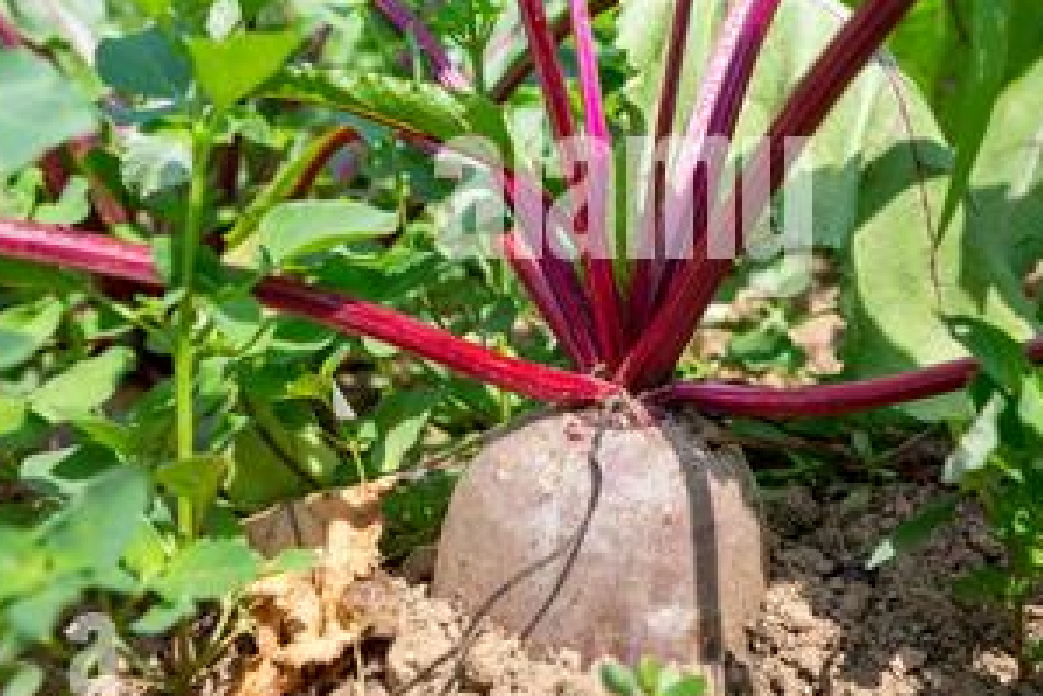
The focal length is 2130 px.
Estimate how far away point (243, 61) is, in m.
0.50
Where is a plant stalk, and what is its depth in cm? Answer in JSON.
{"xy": [190, 309], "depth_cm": 51.2}
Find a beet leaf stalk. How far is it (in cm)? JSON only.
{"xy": [292, 306], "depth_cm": 54.7}
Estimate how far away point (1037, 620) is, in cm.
56.3
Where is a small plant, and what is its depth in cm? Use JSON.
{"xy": [652, 694], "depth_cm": 48.6}
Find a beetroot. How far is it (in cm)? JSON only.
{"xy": [610, 536], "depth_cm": 54.0}
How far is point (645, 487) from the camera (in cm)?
54.6
